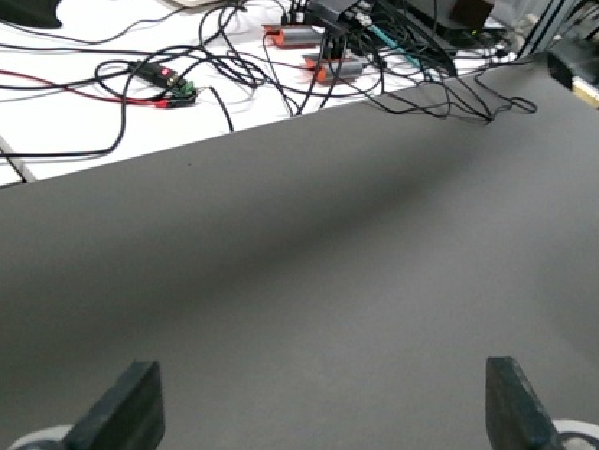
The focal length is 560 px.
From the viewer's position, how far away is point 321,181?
0.707 metres

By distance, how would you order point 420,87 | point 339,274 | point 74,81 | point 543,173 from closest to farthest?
point 339,274, point 74,81, point 543,173, point 420,87

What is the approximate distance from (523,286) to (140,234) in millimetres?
449

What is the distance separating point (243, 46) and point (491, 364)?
84.2cm

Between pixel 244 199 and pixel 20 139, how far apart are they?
0.784ft

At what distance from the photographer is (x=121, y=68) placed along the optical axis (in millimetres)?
759

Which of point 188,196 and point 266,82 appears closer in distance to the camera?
point 188,196

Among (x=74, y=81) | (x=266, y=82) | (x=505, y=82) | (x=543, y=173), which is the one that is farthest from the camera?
(x=505, y=82)

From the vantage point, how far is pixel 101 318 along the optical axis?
19.06 inches

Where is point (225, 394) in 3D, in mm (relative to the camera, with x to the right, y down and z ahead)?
(-57, 135, 466)

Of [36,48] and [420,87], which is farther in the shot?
[420,87]

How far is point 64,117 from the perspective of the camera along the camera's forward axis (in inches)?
25.82

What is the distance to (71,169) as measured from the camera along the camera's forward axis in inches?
23.62

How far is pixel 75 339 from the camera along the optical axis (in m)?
0.464

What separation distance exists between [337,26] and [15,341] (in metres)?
0.747

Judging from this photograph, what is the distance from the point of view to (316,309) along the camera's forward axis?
555mm

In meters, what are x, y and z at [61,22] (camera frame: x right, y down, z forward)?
(-0.329, -0.283, 0.794)

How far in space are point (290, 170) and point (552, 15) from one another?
2.925 ft

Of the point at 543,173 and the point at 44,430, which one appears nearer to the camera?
the point at 44,430

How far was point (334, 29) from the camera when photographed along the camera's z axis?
98.0 cm

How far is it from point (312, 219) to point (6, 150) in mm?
323

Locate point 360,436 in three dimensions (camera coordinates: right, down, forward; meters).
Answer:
(0.051, 0.174, 0.472)

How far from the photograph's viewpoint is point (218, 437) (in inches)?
17.30
